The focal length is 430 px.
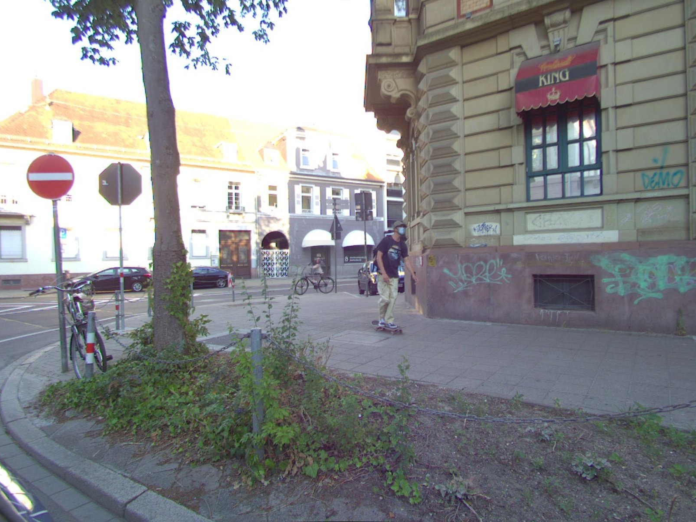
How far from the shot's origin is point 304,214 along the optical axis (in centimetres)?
3621

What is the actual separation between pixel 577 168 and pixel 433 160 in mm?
2388

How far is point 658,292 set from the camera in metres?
6.13

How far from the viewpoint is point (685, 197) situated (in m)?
6.10

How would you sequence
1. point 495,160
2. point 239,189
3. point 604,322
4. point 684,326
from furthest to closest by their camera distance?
point 239,189, point 495,160, point 604,322, point 684,326

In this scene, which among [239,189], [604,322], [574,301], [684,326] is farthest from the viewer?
[239,189]

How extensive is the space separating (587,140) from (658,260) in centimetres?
208

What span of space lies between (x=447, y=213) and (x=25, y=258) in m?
27.7

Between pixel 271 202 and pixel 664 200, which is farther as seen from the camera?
pixel 271 202

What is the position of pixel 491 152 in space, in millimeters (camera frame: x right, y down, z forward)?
(2531, -1857, 7627)

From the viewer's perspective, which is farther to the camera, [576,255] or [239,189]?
[239,189]

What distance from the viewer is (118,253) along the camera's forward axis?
28.7m

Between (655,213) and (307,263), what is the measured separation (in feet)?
104

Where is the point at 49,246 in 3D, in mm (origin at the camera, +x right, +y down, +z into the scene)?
(-18244, -863, 26540)

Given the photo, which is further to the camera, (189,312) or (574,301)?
(574,301)

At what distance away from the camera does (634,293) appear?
6.31m

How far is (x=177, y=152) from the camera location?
16.3ft

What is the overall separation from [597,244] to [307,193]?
33617 millimetres

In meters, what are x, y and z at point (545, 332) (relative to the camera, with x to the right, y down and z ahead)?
(2.91, 1.02, 6.39)

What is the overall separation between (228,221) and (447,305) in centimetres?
2710

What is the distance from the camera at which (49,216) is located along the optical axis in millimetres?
26497

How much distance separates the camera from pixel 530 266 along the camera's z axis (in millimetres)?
7146

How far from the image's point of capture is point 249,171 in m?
32.7
